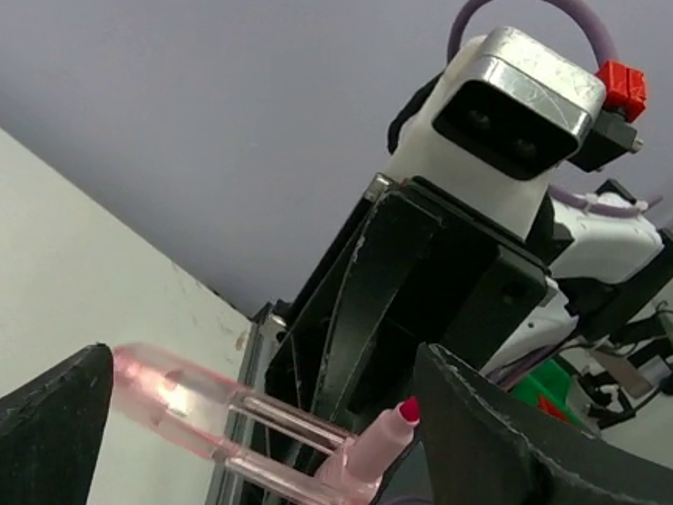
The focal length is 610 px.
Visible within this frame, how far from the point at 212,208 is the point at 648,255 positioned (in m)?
0.51

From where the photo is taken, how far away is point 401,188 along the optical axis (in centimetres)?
21.5

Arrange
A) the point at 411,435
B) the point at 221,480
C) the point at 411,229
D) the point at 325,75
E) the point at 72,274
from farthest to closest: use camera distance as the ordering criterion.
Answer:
the point at 325,75 > the point at 72,274 > the point at 221,480 > the point at 411,229 > the point at 411,435

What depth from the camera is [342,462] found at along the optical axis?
173mm

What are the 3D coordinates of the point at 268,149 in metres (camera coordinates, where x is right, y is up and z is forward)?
(-0.086, 0.128, 0.753)

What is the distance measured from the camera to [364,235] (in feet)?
0.69

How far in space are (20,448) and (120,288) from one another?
581 mm

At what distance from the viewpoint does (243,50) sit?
0.70 metres

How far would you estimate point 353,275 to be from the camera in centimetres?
20.9

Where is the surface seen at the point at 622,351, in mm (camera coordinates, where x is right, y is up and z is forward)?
(437, -152, 946)

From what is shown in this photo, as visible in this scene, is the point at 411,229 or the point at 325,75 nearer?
the point at 411,229

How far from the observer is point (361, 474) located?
0.556 feet

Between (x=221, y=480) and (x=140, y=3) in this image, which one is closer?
(x=221, y=480)

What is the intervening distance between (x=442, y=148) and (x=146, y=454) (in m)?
0.41

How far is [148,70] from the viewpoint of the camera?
715 millimetres

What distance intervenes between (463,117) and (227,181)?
1.959 ft

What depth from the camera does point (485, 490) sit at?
9.7cm

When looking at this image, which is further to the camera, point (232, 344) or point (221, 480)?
point (232, 344)

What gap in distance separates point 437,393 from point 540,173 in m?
0.11

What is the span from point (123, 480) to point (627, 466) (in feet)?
1.55

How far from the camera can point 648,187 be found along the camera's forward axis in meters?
0.77

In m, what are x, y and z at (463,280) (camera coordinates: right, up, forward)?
(0.046, -0.010, 0.223)

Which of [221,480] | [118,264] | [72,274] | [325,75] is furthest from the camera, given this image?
[325,75]
